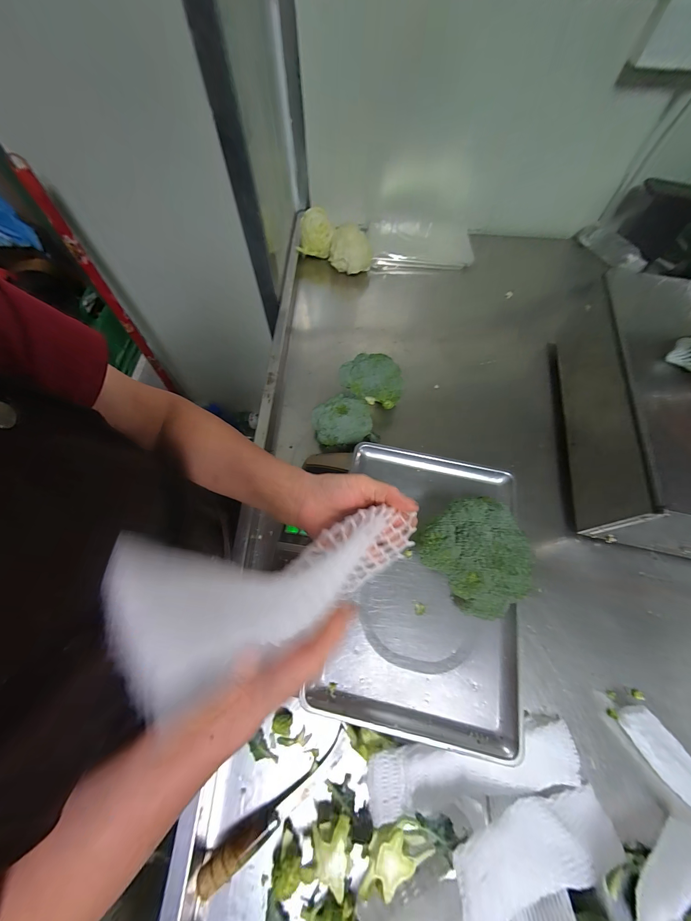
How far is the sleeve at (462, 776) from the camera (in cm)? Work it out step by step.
Edge pixels: (367, 789), (575, 746)
Physical size ≈ 26.7 cm
Apparent size = √((575 - 367)² + (789 - 746)²) = 212 px
Focal length ≈ 300 px
Depth = focal length · physical size / apparent size = 300 · 26.7 / 212 = 37.8 cm
